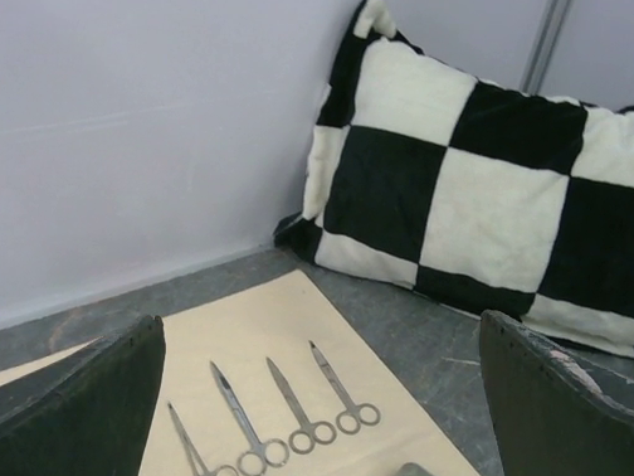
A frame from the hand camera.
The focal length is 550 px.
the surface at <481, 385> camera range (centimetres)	66
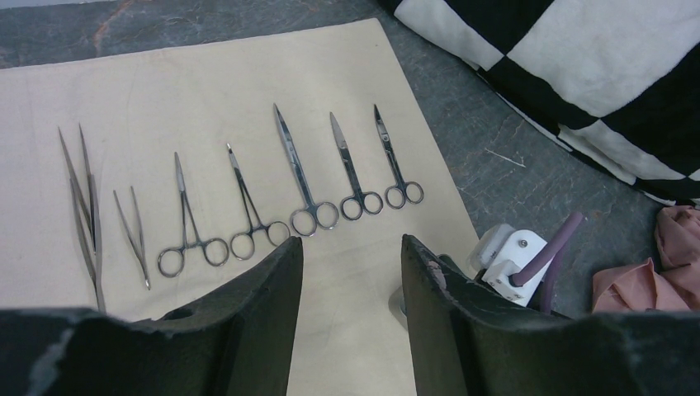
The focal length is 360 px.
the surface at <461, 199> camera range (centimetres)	46
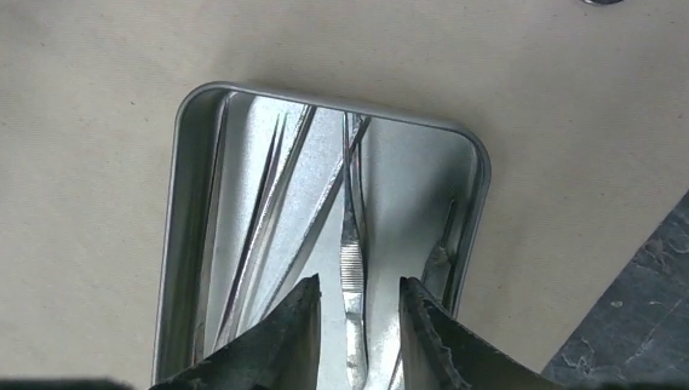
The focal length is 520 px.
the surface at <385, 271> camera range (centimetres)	18
